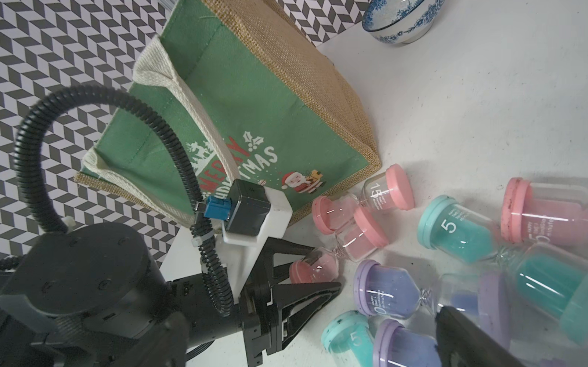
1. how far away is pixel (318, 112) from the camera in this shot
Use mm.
247 mm
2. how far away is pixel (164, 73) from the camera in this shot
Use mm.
186 mm
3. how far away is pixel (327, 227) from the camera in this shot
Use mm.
276 mm
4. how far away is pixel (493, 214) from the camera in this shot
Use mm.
197 mm
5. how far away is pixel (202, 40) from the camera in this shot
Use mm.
190 mm
